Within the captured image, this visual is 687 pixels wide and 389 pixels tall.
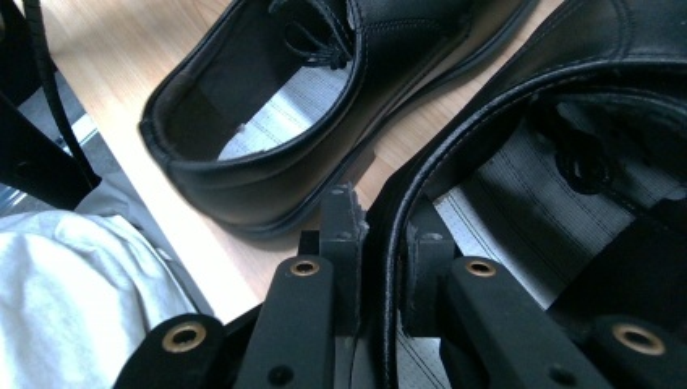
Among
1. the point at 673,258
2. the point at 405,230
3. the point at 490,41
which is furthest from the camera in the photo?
the point at 490,41

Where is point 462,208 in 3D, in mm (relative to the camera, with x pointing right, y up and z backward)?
(66, -8, -195)

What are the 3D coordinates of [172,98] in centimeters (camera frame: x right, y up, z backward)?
(-7.4, 4.2, -15.3)

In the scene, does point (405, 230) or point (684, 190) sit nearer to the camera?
point (405, 230)

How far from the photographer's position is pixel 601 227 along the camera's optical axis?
0.580ft

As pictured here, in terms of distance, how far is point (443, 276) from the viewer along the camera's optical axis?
0.077 m

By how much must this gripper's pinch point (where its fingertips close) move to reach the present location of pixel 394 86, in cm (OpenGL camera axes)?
(1.3, 5.2, -3.7)

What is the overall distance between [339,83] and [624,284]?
19.3cm

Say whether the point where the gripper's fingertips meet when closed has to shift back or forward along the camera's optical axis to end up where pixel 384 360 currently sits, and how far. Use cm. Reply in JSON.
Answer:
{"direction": "back", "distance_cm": 3.5}

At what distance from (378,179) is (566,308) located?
117 mm

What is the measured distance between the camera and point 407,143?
216 millimetres

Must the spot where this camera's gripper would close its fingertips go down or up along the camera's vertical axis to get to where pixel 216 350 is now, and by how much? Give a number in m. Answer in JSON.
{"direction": "down", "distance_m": 0.018}

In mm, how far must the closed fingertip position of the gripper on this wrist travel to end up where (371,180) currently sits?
103

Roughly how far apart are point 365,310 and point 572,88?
7.2 cm

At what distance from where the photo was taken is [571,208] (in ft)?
0.598

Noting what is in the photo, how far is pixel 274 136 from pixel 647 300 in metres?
0.219

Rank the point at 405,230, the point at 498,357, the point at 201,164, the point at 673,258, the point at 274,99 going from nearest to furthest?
the point at 498,357 < the point at 405,230 < the point at 201,164 < the point at 673,258 < the point at 274,99

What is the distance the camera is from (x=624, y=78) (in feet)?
0.250

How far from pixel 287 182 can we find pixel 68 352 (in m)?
0.196

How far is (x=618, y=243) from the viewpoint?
0.173m

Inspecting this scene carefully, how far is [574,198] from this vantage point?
0.600 ft

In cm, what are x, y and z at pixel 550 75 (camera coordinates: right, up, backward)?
(4.6, 2.6, -7.8)

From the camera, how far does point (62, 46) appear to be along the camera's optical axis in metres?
0.312

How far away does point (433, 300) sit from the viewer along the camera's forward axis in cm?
8.0

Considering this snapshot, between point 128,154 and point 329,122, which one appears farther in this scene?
point 128,154

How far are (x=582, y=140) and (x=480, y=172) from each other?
0.170 feet

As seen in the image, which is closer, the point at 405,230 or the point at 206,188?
the point at 405,230
